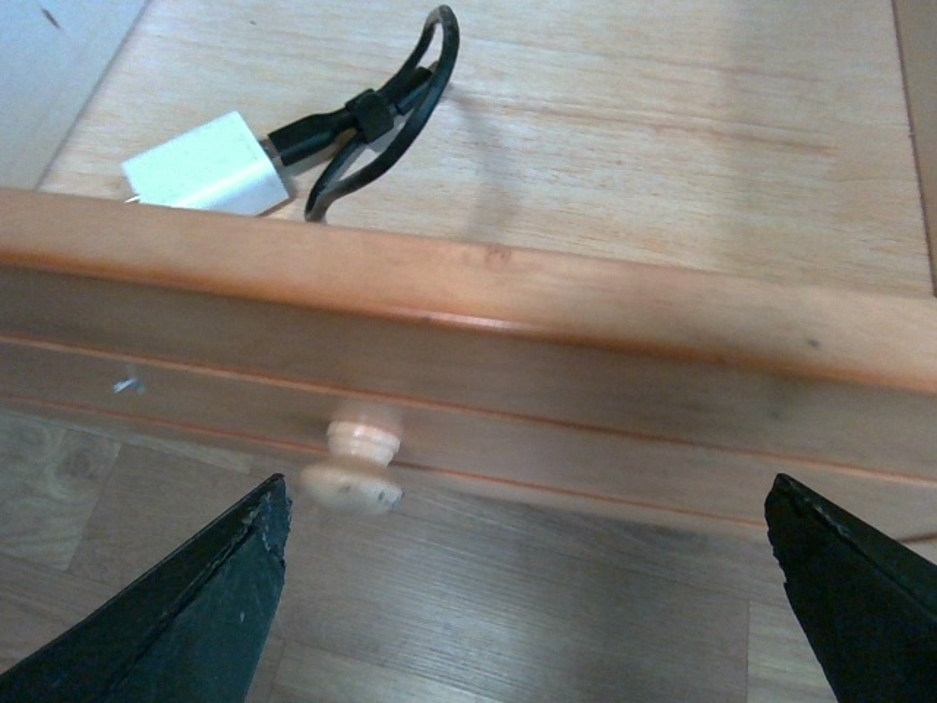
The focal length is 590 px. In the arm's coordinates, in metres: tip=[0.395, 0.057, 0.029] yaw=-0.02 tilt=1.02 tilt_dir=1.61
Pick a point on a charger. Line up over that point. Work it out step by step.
Charger: at (204, 164)
Going straight down, the gripper lands at: (519, 631)
Offset right in the image ≈ -0.108 m
Offset up in the image ≈ 0.129 m
Image right, in the arm's axes = (cos(yaw), sin(yaw)) = (cos(-0.02), sin(-0.02)) = (1.000, -0.020)
Image up, in the arm's axes = (-sin(yaw), cos(yaw)) = (0.020, 1.000)
Move = offset right × image right + offset up × image up = -0.108 × (1.000, -0.020) + 0.129 × (0.020, 1.000) = (-0.105, 0.131) m
New position = tip + move = (0.395, 0.057) + (-0.105, 0.131) = (0.290, 0.188) m
Length of the move = √((-0.105)² + 0.131²) = 0.168 m
Lined up already (within 0.02 m)? 0.168 ≥ 0.02, so no
